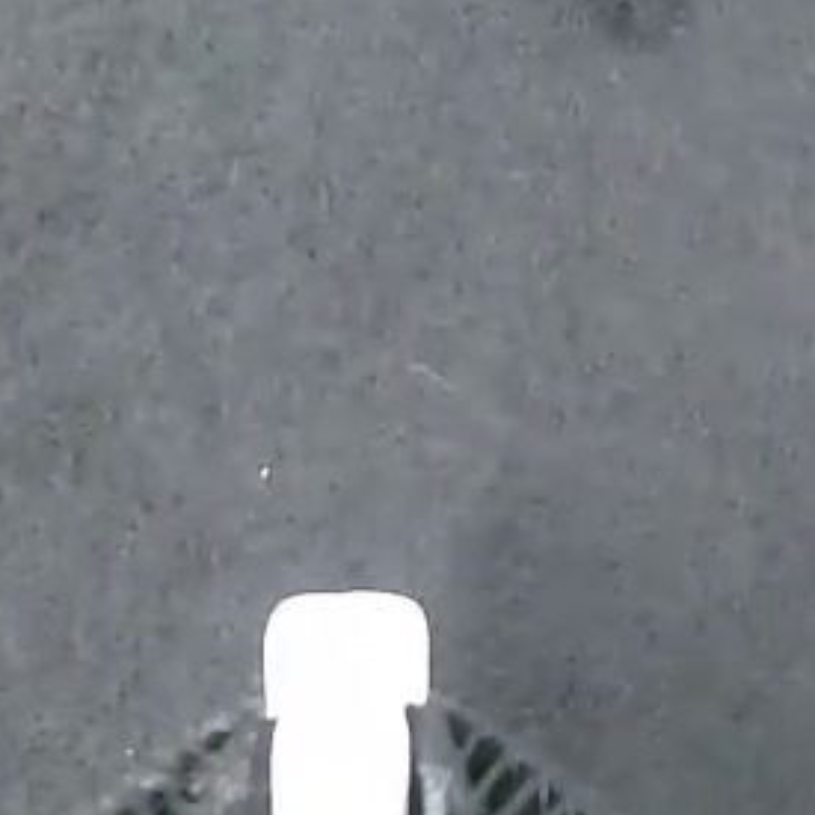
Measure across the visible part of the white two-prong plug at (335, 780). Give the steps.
Real size: about 1.3 cm
Edge pixels: (271, 780), (410, 780)
Size in pixels = 410 - 271 = 139 px
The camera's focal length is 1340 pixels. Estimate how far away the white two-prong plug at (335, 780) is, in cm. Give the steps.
Depth = focal length * real size / size in pixels = 1340 * 1.3 / 139 = 12.5 cm
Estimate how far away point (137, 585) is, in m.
0.163
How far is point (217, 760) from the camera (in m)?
0.118
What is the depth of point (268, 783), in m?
0.119
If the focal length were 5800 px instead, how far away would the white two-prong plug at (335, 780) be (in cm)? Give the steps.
Depth = focal length * real size / size in pixels = 5800 * 1.3 / 139 = 54.2 cm
